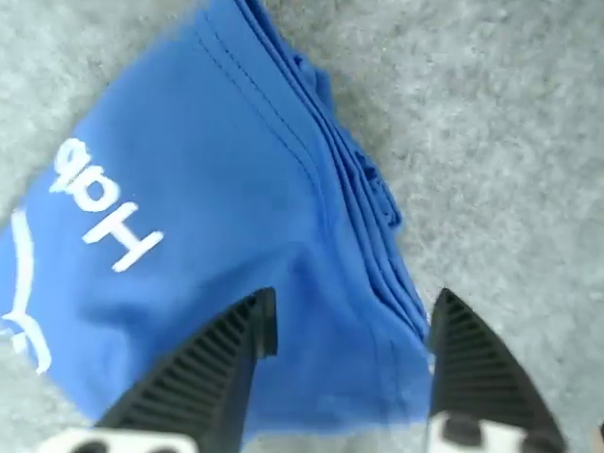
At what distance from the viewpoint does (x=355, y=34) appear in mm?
167

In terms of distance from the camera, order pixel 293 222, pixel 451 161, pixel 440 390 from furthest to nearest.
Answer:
pixel 451 161 → pixel 293 222 → pixel 440 390

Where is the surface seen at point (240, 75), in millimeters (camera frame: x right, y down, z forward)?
(-21, -52, 151)

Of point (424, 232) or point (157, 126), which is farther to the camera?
point (424, 232)

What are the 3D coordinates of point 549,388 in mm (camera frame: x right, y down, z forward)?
(112, 73, 197)

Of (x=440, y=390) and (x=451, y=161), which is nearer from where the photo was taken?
(x=440, y=390)

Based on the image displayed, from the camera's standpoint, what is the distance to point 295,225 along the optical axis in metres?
0.15

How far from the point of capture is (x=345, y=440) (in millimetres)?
205

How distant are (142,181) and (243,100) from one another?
4.7 centimetres

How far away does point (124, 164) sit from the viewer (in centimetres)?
15.8

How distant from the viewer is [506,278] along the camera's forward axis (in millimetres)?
187

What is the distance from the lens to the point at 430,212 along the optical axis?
0.18m

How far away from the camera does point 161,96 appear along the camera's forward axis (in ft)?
0.51

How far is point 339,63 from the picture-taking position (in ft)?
0.56

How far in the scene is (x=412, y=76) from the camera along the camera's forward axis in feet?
0.56

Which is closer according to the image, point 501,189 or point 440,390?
point 440,390

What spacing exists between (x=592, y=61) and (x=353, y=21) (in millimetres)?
93

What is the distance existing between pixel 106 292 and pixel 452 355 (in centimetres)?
12.5

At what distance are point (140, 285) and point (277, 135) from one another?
75mm

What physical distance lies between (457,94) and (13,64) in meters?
0.18

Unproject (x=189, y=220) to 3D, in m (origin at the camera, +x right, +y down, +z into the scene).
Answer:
(-0.041, -0.002, 0.161)

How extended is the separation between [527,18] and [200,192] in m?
0.14

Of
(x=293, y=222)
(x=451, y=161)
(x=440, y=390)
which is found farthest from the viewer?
(x=451, y=161)
